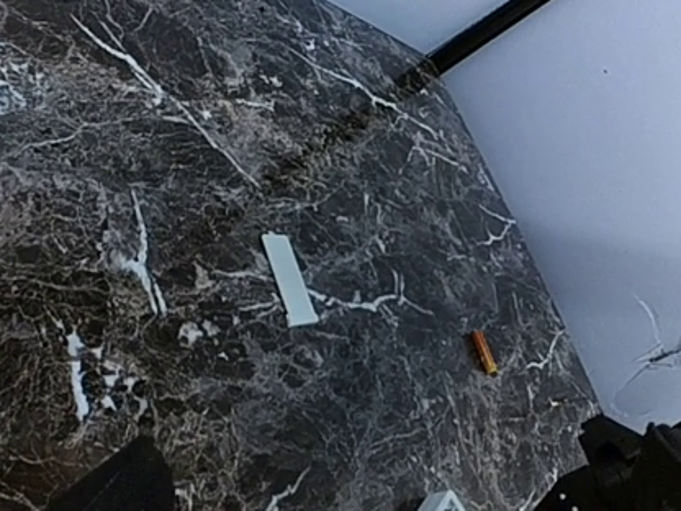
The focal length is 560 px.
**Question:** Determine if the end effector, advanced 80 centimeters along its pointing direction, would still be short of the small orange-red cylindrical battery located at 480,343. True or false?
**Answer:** False

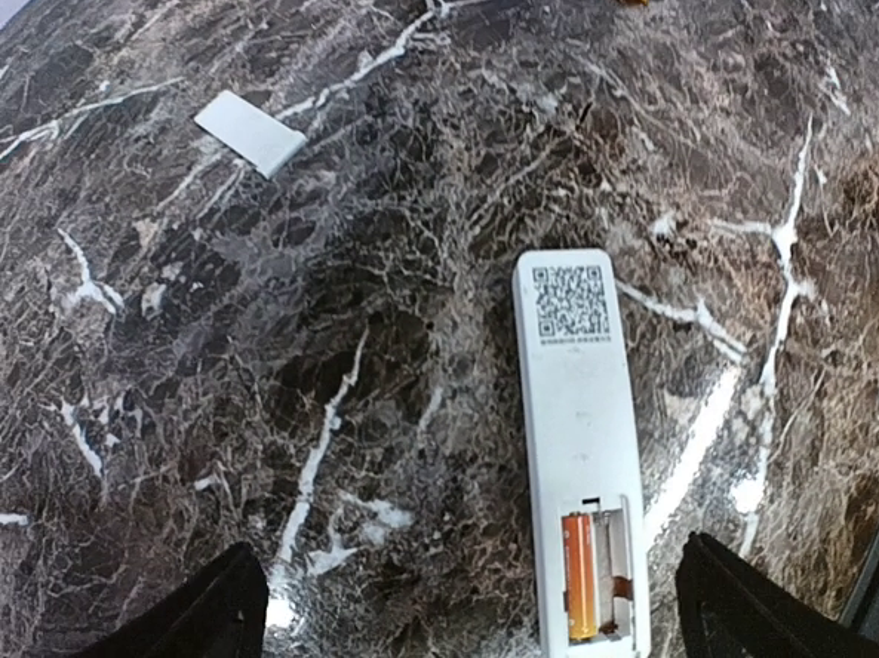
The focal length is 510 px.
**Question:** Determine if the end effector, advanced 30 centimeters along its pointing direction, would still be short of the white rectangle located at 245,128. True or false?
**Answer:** False

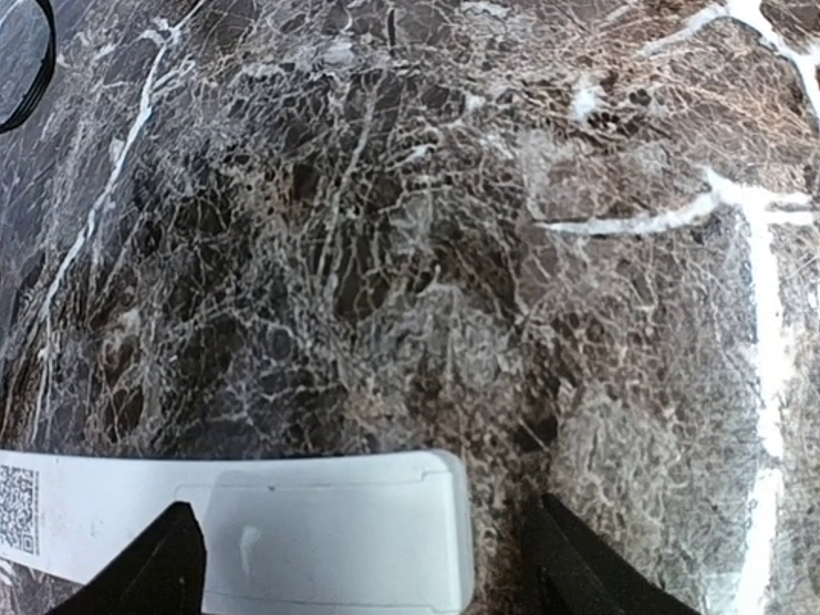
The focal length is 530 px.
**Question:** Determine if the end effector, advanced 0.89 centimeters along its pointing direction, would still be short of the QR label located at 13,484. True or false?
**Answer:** True

